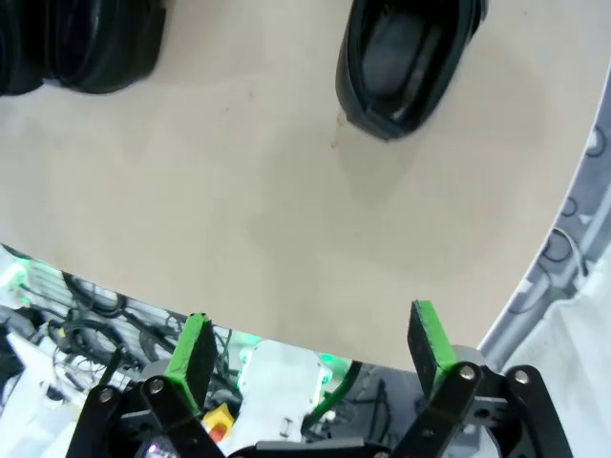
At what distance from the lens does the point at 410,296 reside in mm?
352

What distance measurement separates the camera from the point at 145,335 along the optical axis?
0.680 metres

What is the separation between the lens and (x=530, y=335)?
139.1 cm

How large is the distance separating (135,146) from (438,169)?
292mm

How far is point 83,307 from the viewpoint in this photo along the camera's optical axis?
2.373 feet

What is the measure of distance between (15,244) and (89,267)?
0.203m

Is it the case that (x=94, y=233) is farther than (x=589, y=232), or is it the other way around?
(x=589, y=232)

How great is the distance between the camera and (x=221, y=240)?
1.178ft

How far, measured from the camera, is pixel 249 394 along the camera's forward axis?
548mm

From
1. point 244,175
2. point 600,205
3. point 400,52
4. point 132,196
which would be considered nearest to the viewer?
point 400,52

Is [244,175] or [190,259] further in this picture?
[190,259]

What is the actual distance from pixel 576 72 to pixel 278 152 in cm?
27.5

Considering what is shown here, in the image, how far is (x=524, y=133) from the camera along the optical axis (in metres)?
0.242

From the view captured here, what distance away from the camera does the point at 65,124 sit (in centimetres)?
31.7

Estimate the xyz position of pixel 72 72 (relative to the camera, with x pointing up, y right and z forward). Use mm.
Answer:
(120, -170, 190)

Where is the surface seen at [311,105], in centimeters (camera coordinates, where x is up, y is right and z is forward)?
(10.8, 0.4, 26.9)

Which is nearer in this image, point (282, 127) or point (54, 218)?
point (282, 127)

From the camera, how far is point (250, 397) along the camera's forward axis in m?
0.542

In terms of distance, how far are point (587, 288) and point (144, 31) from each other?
1.629 m

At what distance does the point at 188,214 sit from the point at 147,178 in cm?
5.9

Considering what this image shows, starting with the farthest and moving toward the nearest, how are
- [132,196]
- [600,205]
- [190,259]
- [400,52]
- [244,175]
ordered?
1. [600,205]
2. [190,259]
3. [132,196]
4. [244,175]
5. [400,52]

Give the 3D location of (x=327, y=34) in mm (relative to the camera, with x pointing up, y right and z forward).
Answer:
(157, 17, 236)

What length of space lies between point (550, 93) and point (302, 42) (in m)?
0.209
